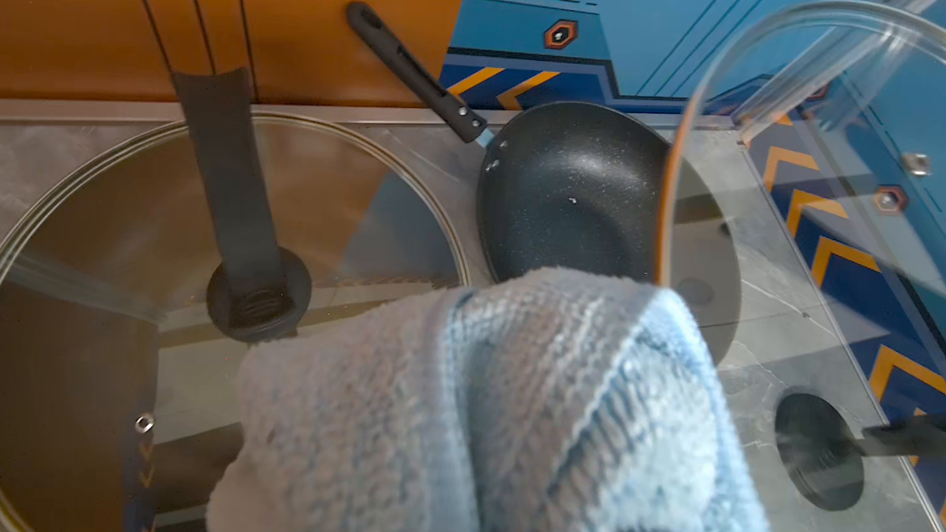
(1) Which way should I jog the tool to line it up with the pot lid at column 97, row 433, left or right?
Solution: left
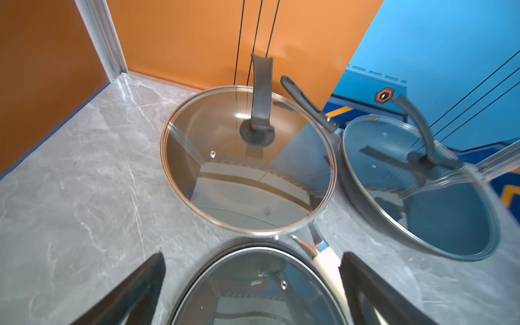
(2) Which way should I jog the tool to line it up with the pot lid at column 266, row 145, left or right?
Solution: right
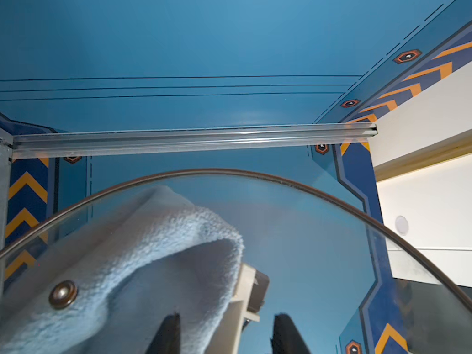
(3) Which way should I jog the tool to line it up with the light-blue cloth at column 151, row 260, left or right?
Solution: left
